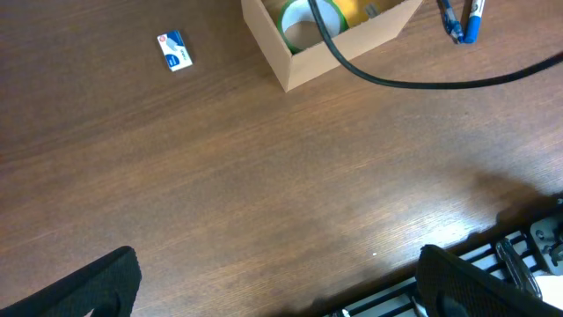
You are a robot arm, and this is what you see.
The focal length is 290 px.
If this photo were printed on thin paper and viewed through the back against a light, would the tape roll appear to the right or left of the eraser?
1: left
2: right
1
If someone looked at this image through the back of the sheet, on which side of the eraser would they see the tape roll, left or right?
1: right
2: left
2
